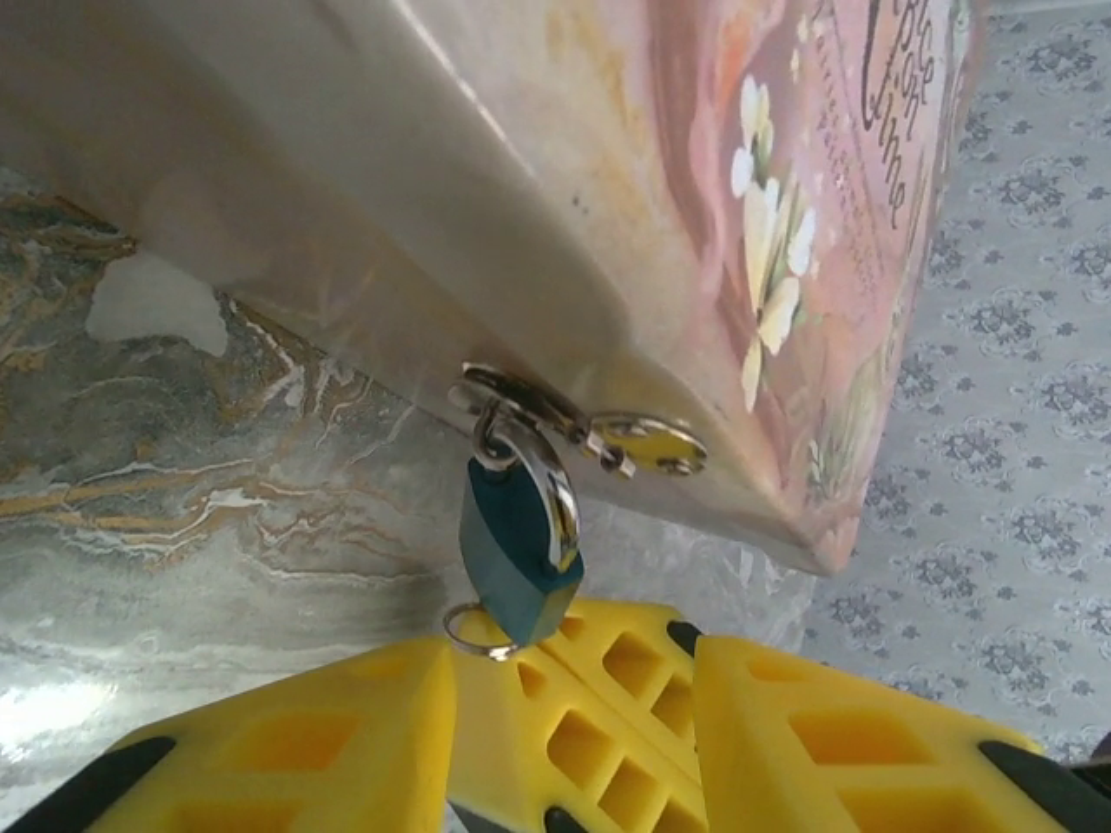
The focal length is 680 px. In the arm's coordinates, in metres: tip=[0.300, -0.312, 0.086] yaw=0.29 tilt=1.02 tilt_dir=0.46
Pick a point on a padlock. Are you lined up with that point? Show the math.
Padlock: at (518, 530)
Going straight down, the gripper lands at: (262, 544)
Error right in the picture ≈ 0.005 m
Error up in the picture ≈ 0.016 m
Picture right, in the arm's axes = (cos(yaw), sin(yaw)) = (cos(0.29), sin(0.29)) = (0.958, 0.286)
Picture up, in the arm's axes = (-sin(yaw), cos(yaw)) = (-0.286, 0.958)
Move = error right × picture right + error up × picture up = 0.005 × (0.958, 0.286) + 0.016 × (-0.286, 0.958) = (0.000, 0.017) m
New position = tip + move = (0.300, -0.312) + (0.000, 0.017) = (0.300, -0.295) m
Length of the move = √(0.000² + 0.017²) = 0.017 m
Lined up (within 0.02 m)? 0.017 < 0.02, so yes
